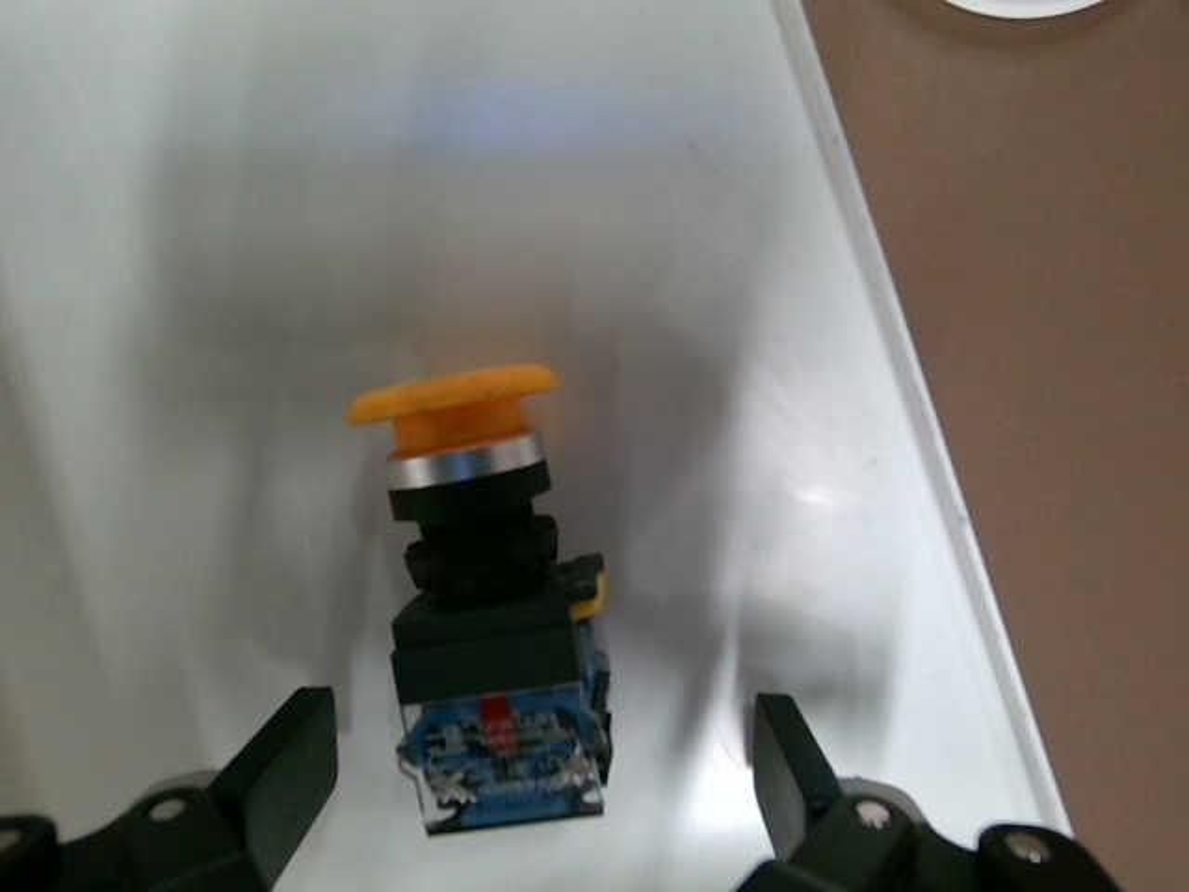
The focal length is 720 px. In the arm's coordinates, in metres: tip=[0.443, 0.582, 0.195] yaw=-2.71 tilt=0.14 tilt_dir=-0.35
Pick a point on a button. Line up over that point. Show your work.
Button: at (482, 578)
Going straight down, the gripper lands at: (551, 710)
Error right in the picture ≈ -0.006 m
Error up in the picture ≈ 0.037 m
Picture right, in the arm's axes = (cos(yaw), sin(yaw)) = (cos(-2.71), sin(-2.71)) = (-0.908, -0.418)
Picture up, in the arm's axes = (-sin(yaw), cos(yaw)) = (0.418, -0.908)
Move = error right × picture right + error up × picture up = -0.006 × (-0.908, -0.418) + 0.037 × (0.418, -0.908) = (0.021, -0.031) m
Target = tip + move = (0.443, 0.582) + (0.021, -0.031) = (0.464, 0.551) m
Distance to move = √(0.021² + (-0.031)²) = 0.037 m
Lined up to begin with (within 0.02 m)? 0.037 ≥ 0.02, so no
